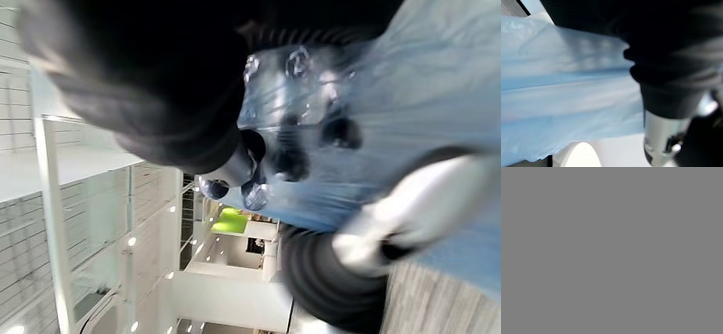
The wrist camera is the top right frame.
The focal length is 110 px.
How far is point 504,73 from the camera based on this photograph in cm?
14.8

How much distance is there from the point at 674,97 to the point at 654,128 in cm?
6.2

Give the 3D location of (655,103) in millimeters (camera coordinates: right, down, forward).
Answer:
(35, 11, 94)

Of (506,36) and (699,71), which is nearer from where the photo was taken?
(699,71)

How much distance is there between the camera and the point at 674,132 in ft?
0.36

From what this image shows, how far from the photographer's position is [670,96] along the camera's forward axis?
3.24 inches

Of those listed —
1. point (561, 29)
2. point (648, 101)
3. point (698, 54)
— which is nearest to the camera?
point (698, 54)

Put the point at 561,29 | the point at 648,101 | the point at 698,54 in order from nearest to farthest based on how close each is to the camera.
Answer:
the point at 698,54, the point at 648,101, the point at 561,29

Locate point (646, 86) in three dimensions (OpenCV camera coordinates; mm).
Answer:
(26, -3, 87)

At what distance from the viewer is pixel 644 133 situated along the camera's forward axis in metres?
0.14

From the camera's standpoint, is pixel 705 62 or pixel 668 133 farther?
pixel 668 133

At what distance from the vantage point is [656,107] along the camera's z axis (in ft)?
0.31

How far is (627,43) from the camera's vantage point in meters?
0.08

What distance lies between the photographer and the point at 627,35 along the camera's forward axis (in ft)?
0.25

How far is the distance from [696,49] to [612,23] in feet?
0.19

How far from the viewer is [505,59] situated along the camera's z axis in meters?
0.14

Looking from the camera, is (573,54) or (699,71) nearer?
(699,71)

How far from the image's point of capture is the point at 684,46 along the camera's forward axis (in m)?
0.07

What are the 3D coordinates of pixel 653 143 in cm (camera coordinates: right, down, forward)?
(5.3, 7.3, 14.7)

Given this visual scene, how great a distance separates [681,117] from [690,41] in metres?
0.06

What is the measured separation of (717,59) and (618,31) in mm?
70

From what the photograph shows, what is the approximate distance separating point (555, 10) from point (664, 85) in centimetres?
15.2

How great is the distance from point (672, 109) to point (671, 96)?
14 mm
